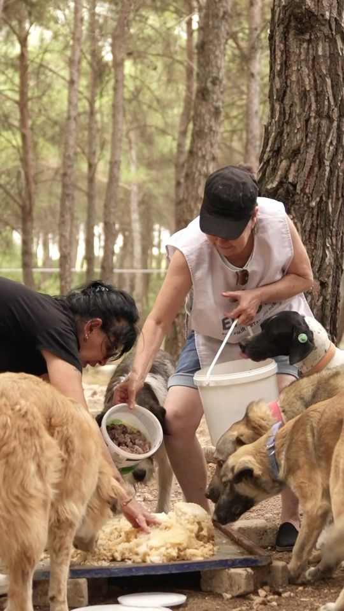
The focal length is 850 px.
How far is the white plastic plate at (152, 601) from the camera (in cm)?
441.8
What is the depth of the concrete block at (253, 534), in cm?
562.1
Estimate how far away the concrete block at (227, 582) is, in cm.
459.4
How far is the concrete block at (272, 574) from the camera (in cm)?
473.8
